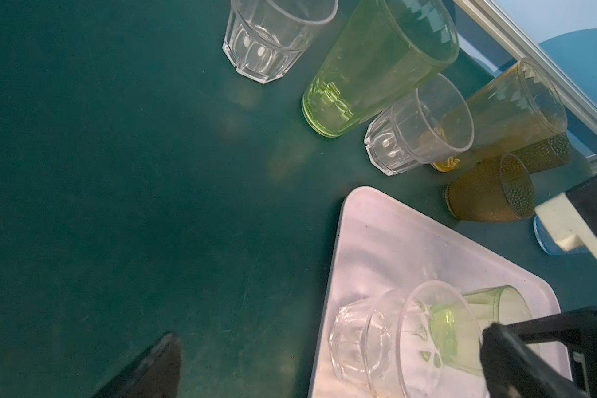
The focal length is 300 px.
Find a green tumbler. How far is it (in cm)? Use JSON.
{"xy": [394, 47], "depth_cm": 20.0}
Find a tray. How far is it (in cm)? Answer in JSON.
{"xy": [394, 248], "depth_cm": 30.6}
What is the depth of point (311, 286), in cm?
24.8
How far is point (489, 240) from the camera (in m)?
0.40
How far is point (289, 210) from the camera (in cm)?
26.0
